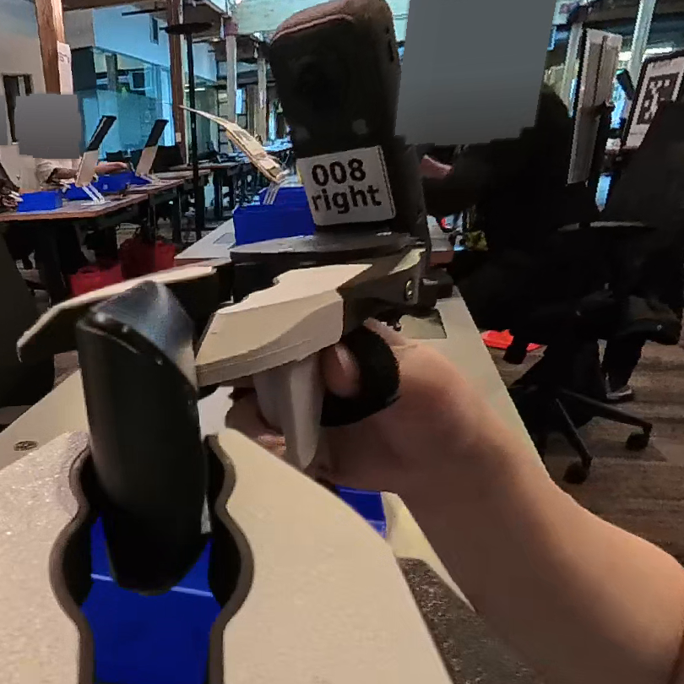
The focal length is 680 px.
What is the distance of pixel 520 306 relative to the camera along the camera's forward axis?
2.282 m

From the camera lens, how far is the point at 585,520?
345mm

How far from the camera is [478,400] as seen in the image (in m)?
0.312

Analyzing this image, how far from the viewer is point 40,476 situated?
0.325 ft

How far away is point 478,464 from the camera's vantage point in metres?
0.311

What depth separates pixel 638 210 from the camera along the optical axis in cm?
250.0

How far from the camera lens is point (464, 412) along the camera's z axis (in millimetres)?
300

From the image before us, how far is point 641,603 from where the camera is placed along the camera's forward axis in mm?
337

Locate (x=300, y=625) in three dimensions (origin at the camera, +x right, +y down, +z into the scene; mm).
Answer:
(-5, 35, 79)

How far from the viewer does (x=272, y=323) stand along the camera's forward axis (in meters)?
0.196
